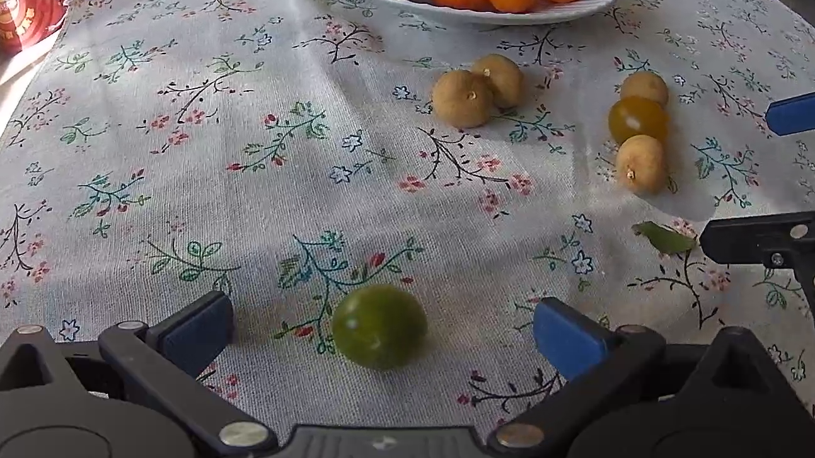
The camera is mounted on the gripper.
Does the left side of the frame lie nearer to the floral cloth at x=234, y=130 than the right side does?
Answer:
Yes
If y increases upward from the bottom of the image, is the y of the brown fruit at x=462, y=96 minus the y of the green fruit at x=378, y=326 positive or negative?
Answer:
Positive
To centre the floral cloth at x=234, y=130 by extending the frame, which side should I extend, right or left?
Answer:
Left
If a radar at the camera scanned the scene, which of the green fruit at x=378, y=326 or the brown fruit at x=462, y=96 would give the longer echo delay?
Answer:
The brown fruit
